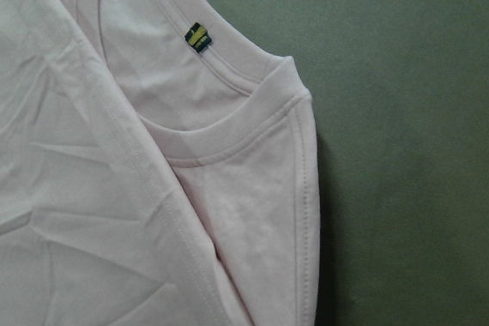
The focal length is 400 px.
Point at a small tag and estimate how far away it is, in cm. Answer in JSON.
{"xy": [197, 38], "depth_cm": 22.9}
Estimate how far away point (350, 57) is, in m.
0.205
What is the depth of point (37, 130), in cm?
25.6
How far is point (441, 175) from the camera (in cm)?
18.8
